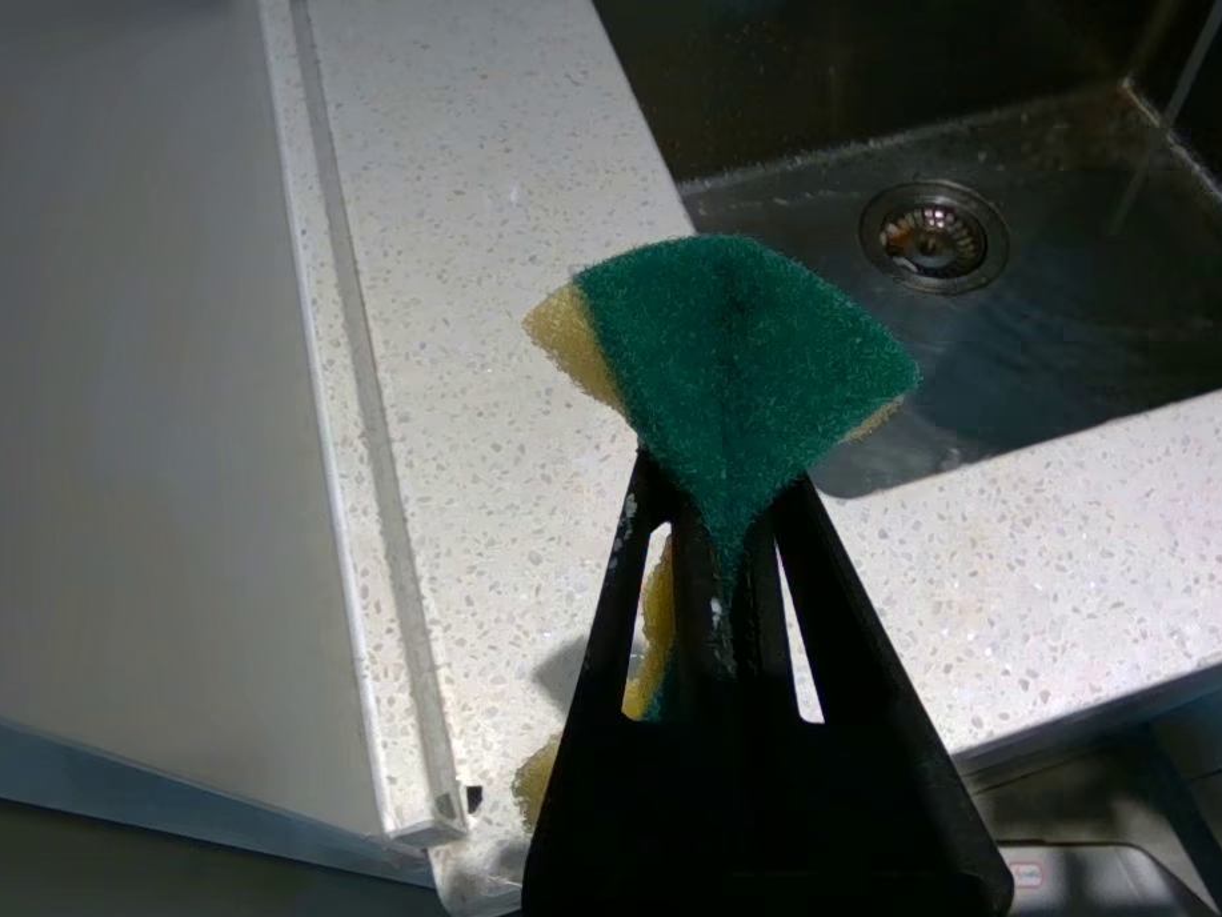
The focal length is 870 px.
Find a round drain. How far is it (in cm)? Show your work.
Pixel: (936, 241)
Edges: (861, 237), (1006, 237)
Span in pixels = 1006 - 861 = 145 px
True span: about 11.6 cm
Depth = focal length * true span / span in pixels = 870 * 11.6 / 145 = 69.6 cm
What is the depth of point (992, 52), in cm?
69.2
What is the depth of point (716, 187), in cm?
71.6
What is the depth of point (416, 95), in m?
0.451
